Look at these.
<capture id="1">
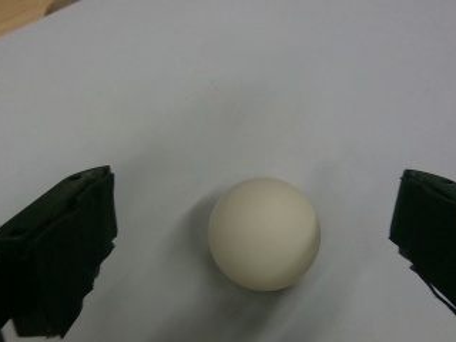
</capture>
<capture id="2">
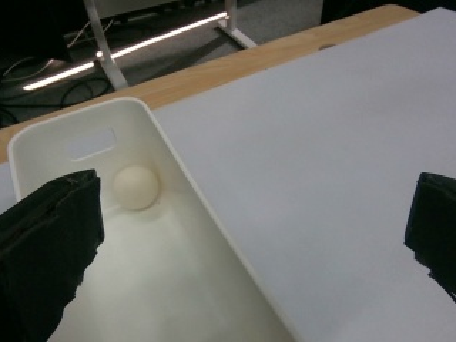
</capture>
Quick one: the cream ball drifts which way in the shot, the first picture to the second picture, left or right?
Left
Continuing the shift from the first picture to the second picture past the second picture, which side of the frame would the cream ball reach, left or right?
Left
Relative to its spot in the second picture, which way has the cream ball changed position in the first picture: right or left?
Right
